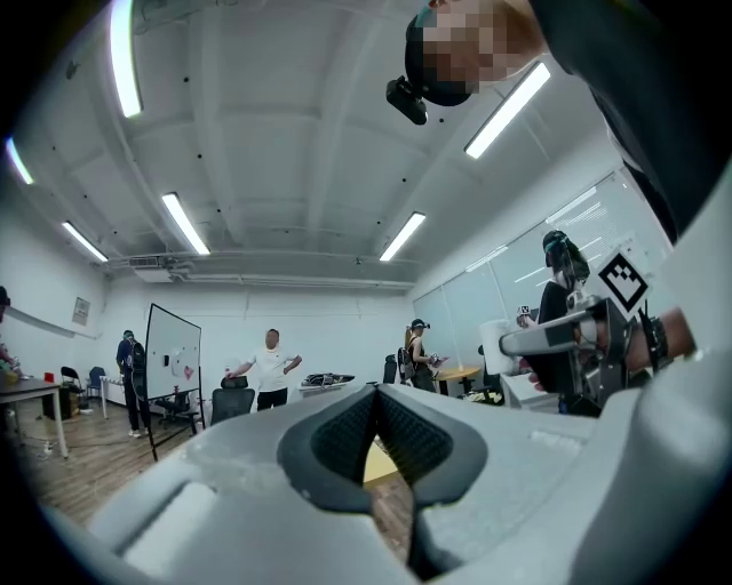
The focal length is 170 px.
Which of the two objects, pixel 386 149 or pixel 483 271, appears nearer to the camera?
pixel 386 149

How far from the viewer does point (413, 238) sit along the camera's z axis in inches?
142.38

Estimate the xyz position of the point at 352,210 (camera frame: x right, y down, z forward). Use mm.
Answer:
(-293, -1523, 2863)

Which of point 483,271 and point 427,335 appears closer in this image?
point 483,271

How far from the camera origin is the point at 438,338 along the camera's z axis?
326.3 cm

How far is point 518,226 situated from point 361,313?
126.87 inches

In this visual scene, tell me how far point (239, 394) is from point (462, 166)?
4.247 metres

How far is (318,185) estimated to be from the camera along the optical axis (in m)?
2.217

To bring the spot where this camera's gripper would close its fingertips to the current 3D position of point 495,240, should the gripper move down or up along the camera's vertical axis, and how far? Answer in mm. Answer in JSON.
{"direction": "up", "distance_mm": 874}

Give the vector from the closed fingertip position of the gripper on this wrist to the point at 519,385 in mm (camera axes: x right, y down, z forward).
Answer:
(1105, 608, 843)

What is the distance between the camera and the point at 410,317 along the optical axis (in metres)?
4.148

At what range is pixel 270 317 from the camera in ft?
10.191

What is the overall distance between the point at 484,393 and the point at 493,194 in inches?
107.23

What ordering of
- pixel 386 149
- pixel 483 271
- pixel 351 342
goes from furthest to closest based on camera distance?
pixel 351 342 > pixel 483 271 > pixel 386 149

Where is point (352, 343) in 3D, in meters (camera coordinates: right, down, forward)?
(-0.342, 0.969, 3.489)

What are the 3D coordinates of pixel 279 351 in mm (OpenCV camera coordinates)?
(-1226, 750, 2150)

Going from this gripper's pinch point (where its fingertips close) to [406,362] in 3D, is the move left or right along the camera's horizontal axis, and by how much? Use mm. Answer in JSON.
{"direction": "right", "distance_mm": 463}

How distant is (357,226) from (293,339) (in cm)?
253.0

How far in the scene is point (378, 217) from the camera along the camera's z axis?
3.068m

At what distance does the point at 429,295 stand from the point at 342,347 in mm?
2106

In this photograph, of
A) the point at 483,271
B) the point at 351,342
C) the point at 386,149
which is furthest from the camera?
the point at 351,342

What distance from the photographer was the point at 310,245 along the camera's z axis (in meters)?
3.578

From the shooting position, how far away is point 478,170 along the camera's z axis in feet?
6.748

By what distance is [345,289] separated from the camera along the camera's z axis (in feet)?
12.736

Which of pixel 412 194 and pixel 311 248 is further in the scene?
pixel 311 248

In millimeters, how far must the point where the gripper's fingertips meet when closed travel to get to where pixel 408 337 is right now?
2370

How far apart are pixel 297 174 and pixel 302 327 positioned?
105.09 inches
